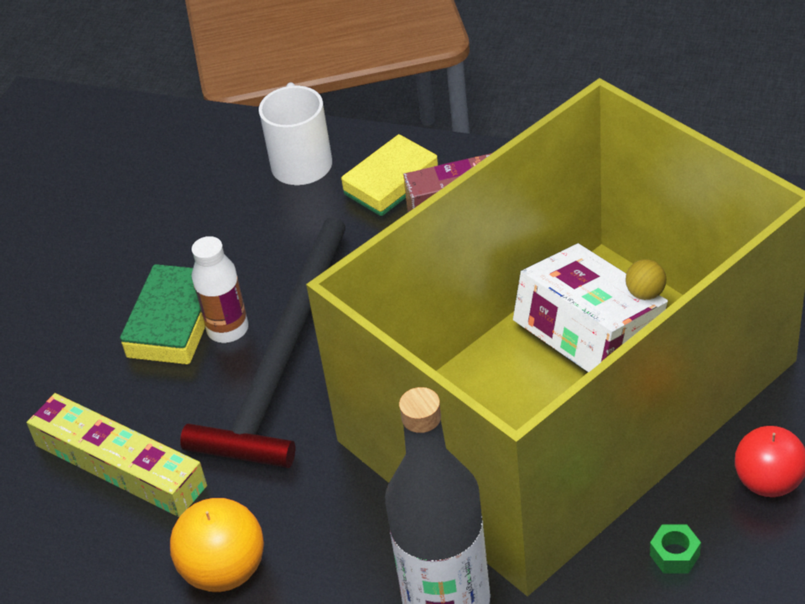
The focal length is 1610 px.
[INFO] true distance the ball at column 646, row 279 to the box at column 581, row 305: 7 centimetres
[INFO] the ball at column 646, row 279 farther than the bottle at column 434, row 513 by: 30 centimetres
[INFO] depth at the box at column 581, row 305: 156 centimetres
